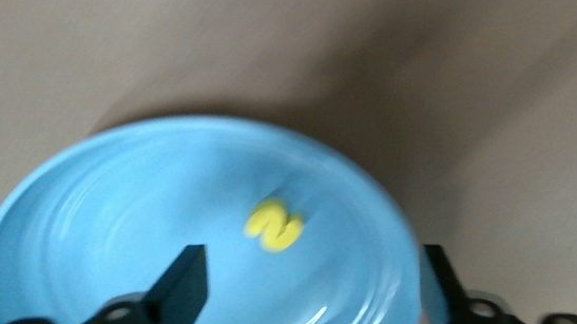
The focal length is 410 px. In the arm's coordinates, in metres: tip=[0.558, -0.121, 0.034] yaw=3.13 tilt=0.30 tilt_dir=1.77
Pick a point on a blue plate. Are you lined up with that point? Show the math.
Blue plate: pixel (99, 220)
Going straight down, the gripper lands at: (314, 208)
Offset right in the picture ≈ -0.101 m
Offset up in the picture ≈ -0.001 m
Picture right, in the arm's axes = (cos(yaw), sin(yaw)) = (cos(3.13), sin(3.13)) = (-1.000, 0.012)
Picture up, in the arm's axes = (-sin(yaw), cos(yaw)) = (-0.012, -1.000)
Move = offset right * picture right + offset up * picture up = -0.101 * (-1.000, 0.012) + (-0.001) * (-0.012, -1.000) = (0.101, 0.000) m
Goal = tip + move = (0.558, -0.121) + (0.101, 0.000) = (0.659, -0.121) m
Distance to move = sqrt(0.101^2 + 0.000^2) = 0.101 m
Lined up (within 0.02 m)? 0.101 >= 0.02, so no
